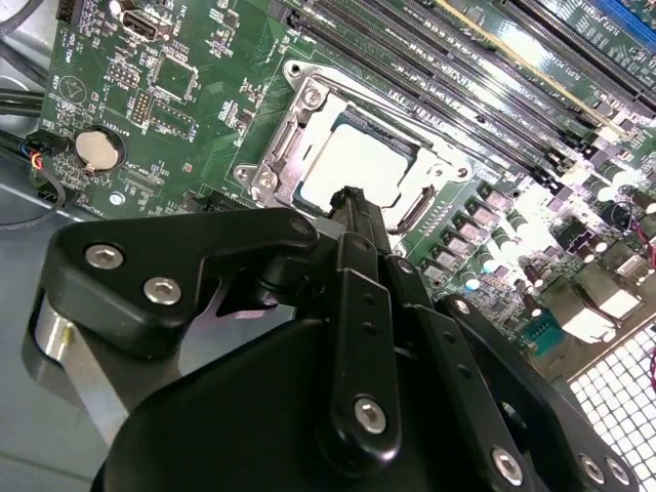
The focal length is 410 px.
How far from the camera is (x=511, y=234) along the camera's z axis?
22.0 centimetres

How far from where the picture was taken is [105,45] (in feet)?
0.579

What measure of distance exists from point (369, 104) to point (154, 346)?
14.7 cm

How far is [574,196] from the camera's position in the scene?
209 mm

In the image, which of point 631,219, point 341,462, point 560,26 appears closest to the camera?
point 341,462

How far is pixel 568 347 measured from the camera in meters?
0.238

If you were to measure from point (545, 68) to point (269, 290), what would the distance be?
0.513 feet

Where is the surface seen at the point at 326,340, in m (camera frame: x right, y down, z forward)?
(0.000, 0.020, 0.084)

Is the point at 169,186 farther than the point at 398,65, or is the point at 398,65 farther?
the point at 169,186

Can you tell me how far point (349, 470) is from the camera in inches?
2.41

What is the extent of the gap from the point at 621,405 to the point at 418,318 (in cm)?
17.1

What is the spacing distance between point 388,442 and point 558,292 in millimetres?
212

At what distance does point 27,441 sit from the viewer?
0.426 ft

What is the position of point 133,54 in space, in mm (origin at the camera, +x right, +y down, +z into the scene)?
(-86, -83, 178)

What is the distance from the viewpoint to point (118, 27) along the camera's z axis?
0.173 m

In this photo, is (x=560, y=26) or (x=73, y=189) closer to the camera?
(x=560, y=26)

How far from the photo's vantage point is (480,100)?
183 millimetres

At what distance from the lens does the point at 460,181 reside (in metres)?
0.205

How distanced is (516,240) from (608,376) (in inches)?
3.35

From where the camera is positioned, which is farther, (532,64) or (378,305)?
(532,64)

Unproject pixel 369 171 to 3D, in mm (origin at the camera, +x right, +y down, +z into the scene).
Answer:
(20, -34, 195)

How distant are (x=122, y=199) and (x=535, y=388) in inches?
8.10

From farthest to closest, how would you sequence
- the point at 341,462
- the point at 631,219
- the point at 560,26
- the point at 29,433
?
1. the point at 631,219
2. the point at 560,26
3. the point at 29,433
4. the point at 341,462
